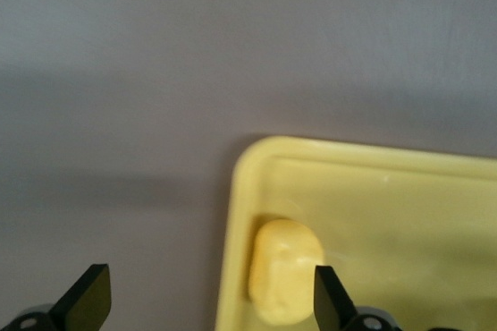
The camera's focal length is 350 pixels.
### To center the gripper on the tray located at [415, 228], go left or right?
Right, I think.

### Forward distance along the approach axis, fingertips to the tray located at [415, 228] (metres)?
About 0.131 m.

